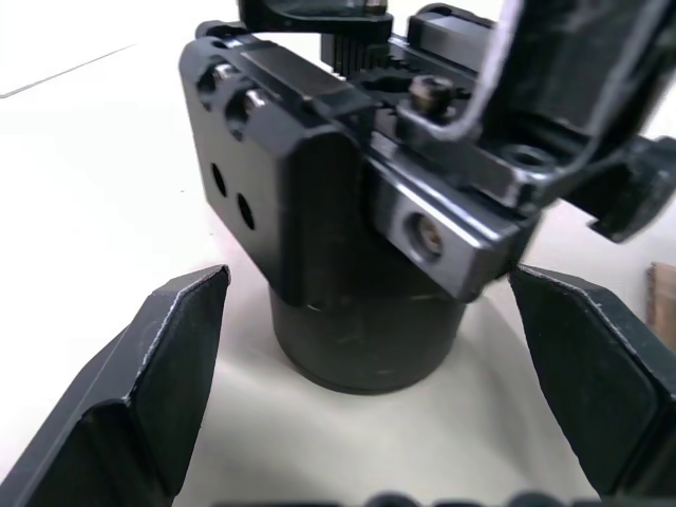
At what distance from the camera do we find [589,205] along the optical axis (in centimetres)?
6.6

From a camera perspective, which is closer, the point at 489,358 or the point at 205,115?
the point at 205,115

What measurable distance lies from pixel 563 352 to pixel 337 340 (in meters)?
0.042

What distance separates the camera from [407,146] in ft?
0.198

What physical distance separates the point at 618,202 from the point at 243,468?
0.081 metres

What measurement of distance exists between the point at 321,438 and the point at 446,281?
4.9 centimetres

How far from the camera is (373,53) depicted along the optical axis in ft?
0.249

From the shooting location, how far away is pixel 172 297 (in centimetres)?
7.2

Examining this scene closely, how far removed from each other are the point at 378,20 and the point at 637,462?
8.4 centimetres

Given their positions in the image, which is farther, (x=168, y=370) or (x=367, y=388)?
(x=367, y=388)

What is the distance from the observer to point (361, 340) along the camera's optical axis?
0.081m

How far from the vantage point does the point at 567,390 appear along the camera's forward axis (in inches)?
2.92

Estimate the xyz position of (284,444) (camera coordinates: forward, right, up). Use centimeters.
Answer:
(8.4, -1.1, -3.9)

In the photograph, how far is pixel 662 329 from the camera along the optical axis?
0.329 ft

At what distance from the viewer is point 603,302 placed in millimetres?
69

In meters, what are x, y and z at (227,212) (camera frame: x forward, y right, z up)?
(0.074, -0.020, 0.007)

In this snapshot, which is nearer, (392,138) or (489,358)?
(392,138)

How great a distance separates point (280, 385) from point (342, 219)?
49mm

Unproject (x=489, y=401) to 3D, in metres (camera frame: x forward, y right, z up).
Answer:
(0.093, 0.034, -0.034)

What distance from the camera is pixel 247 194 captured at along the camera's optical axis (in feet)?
0.213
